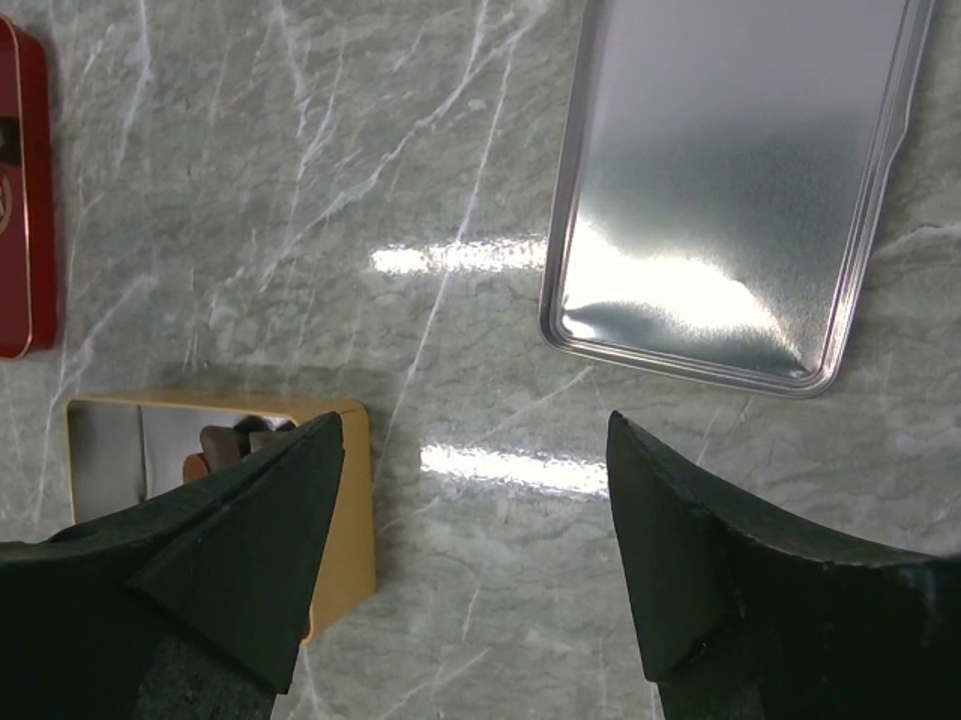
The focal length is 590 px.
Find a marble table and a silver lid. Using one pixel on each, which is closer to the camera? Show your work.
Marble table: pixel (301, 180), depth: about 32.4 cm
Silver lid: pixel (736, 195), depth: about 23.2 cm
Comparison: 23.2 < 32.4
Closer to the camera: silver lid
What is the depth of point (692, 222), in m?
0.240
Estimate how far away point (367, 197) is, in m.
0.307
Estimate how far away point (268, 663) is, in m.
0.100
